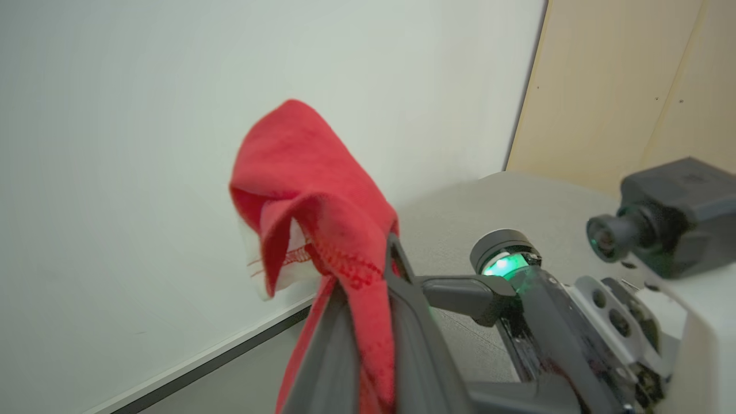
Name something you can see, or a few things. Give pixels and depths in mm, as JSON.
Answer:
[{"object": "beige panel", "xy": [632, 87], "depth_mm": 892}]

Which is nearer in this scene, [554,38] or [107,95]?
[107,95]

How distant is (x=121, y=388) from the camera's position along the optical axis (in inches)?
21.28

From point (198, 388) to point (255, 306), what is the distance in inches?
8.90

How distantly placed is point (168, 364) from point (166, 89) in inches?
22.13

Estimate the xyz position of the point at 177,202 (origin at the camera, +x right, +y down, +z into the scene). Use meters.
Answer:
(-0.351, -0.031, 0.511)

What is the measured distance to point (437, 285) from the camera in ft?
0.473

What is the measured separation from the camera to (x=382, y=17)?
683 millimetres

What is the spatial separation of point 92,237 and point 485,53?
128.0 centimetres

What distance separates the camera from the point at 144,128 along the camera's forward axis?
1.451 feet

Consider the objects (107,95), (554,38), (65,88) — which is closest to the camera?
(65,88)

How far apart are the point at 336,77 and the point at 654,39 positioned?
1.019 meters

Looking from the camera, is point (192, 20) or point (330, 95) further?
point (330, 95)

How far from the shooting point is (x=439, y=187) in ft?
3.814

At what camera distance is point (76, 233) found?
42.1 cm

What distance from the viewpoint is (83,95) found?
378 mm

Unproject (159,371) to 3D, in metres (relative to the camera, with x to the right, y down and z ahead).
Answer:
(-0.450, 0.329, 0.587)

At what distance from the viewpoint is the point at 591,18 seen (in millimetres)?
962
